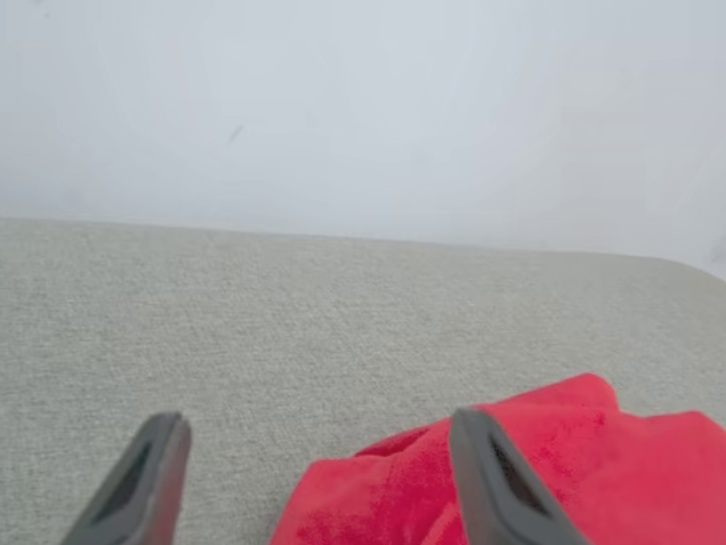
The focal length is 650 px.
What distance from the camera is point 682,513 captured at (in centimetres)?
18.2

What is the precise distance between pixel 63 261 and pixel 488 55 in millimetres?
443

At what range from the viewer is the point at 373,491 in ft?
0.581

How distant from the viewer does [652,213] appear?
2.766 feet

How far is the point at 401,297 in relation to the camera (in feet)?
1.234

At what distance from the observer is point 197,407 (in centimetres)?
23.6

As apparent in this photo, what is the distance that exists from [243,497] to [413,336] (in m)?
0.153

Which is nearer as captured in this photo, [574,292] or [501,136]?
[574,292]

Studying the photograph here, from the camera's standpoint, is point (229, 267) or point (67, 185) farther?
point (67, 185)

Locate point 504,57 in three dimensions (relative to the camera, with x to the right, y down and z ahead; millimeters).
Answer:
(124, -188, 629)

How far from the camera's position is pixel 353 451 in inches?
9.67

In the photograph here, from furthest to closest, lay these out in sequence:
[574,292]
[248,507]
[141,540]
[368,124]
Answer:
[368,124] > [574,292] > [248,507] > [141,540]

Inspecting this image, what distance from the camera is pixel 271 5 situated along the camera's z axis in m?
0.509

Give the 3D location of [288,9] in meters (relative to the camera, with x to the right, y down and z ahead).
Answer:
(-0.056, -0.193, 0.515)

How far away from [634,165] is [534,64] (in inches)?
8.42

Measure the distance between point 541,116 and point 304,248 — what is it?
0.376 metres

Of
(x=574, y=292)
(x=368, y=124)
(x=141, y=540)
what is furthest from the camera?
(x=368, y=124)

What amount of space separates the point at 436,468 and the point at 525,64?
538 mm

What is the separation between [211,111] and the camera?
52.7 cm

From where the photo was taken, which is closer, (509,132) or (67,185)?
(67,185)

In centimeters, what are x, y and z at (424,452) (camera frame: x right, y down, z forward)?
(1.8, 5.1, 18.1)

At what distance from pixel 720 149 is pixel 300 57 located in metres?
0.554

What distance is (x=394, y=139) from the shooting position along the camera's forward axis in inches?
24.37
